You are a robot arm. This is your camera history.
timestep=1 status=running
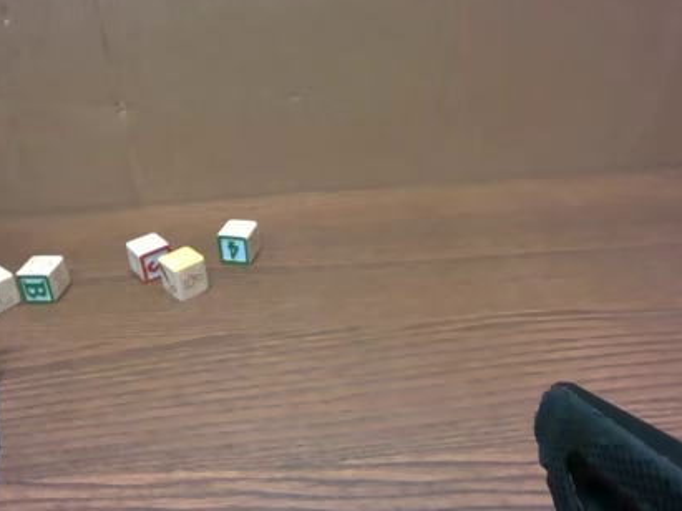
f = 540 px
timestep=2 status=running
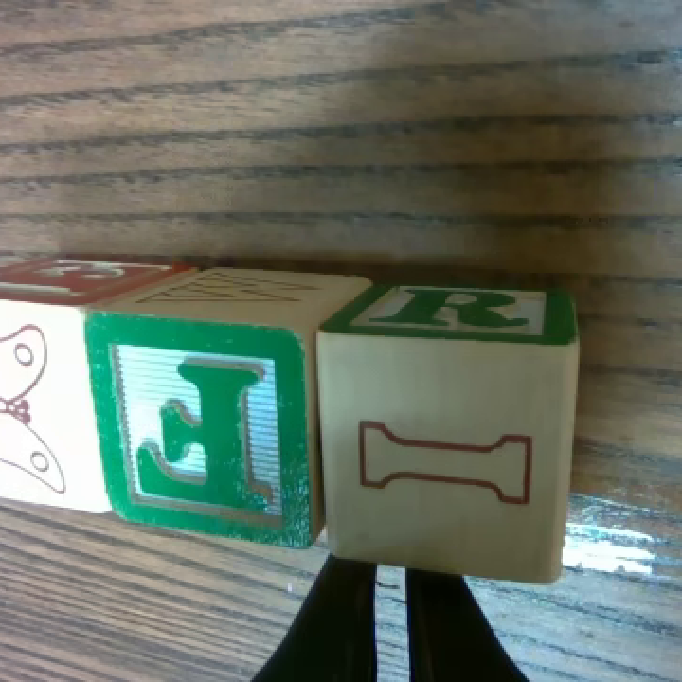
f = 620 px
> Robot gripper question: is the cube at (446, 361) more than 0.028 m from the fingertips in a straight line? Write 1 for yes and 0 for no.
1
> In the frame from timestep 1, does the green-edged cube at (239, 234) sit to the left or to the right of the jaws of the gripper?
Left.
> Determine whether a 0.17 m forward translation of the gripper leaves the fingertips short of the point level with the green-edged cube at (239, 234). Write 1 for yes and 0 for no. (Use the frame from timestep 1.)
1
